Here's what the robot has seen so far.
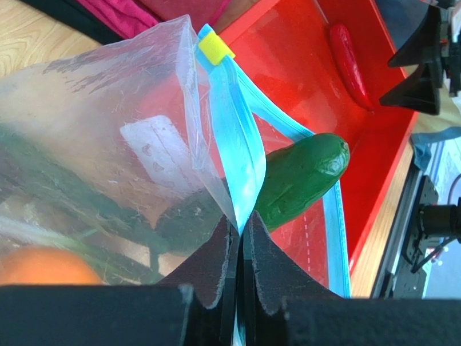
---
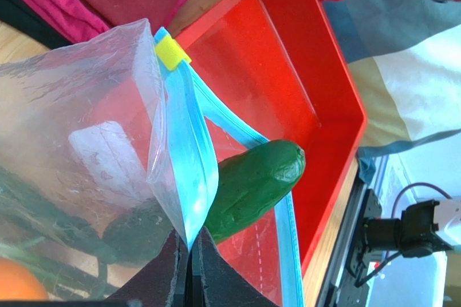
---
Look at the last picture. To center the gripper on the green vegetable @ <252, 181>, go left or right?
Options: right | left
right
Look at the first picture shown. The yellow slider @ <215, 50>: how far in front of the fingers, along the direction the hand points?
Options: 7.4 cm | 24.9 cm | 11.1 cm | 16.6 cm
7.4 cm
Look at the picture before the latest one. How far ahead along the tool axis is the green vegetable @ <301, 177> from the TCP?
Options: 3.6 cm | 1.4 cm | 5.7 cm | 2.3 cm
5.7 cm
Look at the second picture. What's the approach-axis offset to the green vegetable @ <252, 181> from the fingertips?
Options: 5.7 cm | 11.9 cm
5.7 cm
